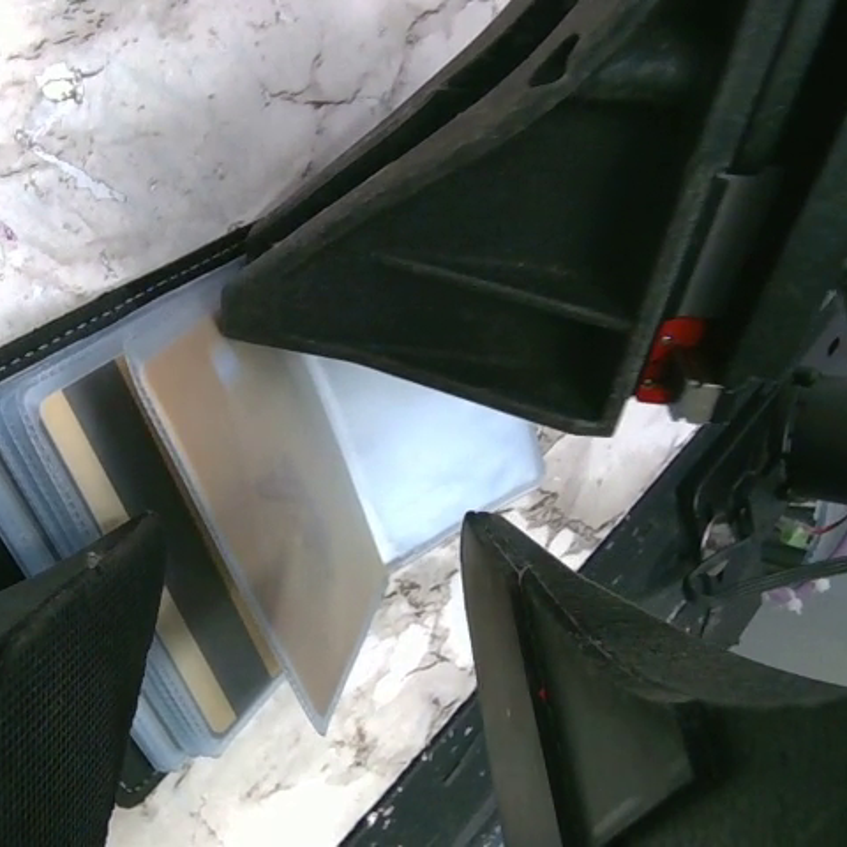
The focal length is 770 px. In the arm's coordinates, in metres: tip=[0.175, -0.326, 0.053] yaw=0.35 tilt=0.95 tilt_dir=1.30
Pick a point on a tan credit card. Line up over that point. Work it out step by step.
Tan credit card: at (230, 397)
Going straight down, the gripper lands at: (249, 506)
Offset right in the picture ≈ -0.002 m
Offset up in the picture ≈ 0.024 m
Picture right, in the arm's axes = (cos(yaw), sin(yaw)) = (cos(0.35), sin(0.35)) = (0.939, 0.343)
Picture up, in the arm's axes = (-sin(yaw), cos(yaw)) = (-0.343, 0.939)
Move = offset right × picture right + offset up × picture up = -0.002 × (0.939, 0.343) + 0.024 × (-0.343, 0.939) = (-0.010, 0.022) m
New position = tip + move = (0.175, -0.326) + (-0.010, 0.022) = (0.165, -0.304) m
Length of the move = √((-0.010)² + 0.022²) = 0.024 m
Lined up before the move (within 0.02 m)? 0.024 ≥ 0.02, so no
